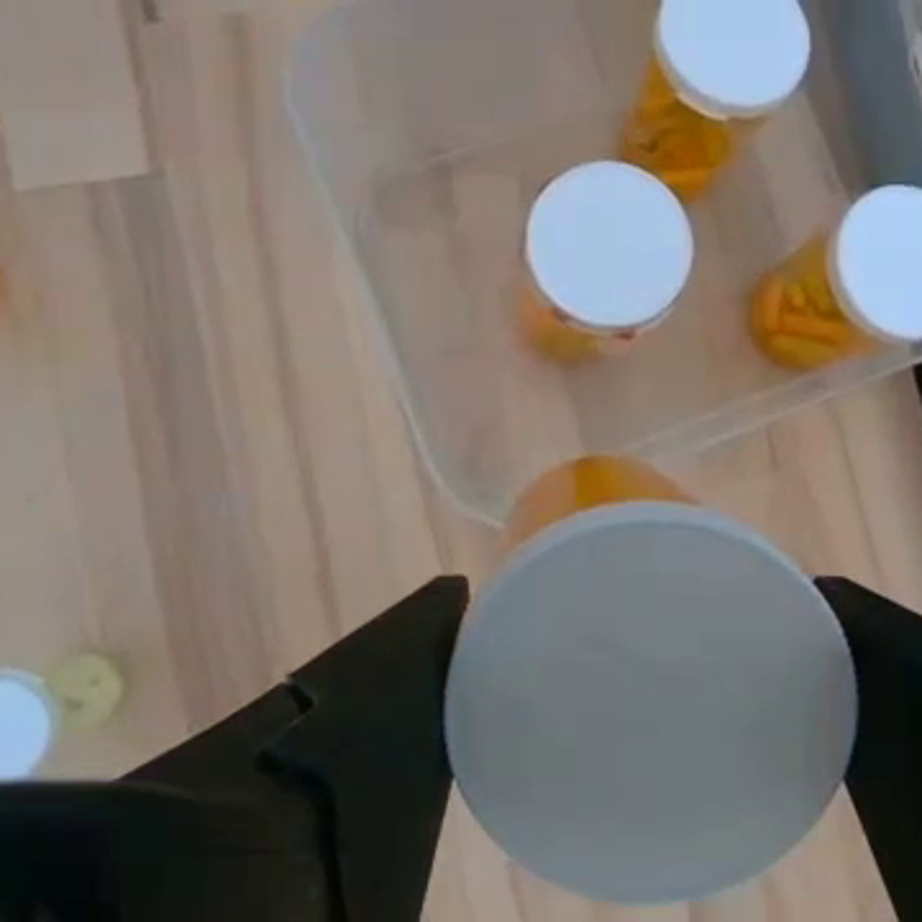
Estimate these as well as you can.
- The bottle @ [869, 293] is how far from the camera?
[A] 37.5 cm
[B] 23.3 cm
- [B]
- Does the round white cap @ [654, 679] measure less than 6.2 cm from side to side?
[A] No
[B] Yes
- [B]
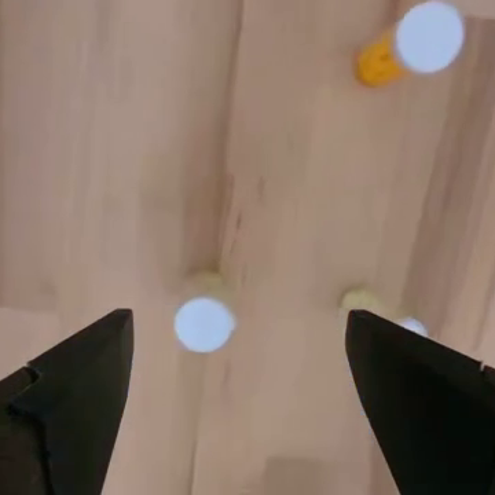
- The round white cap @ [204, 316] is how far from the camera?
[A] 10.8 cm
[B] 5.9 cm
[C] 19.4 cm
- [C]
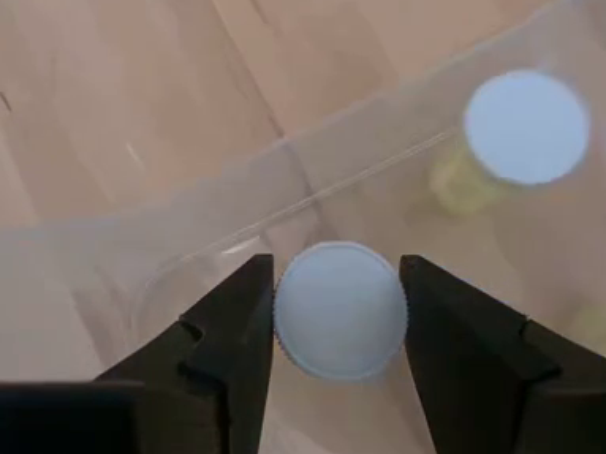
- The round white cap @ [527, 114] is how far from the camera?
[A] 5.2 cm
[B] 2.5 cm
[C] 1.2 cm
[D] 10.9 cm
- [D]
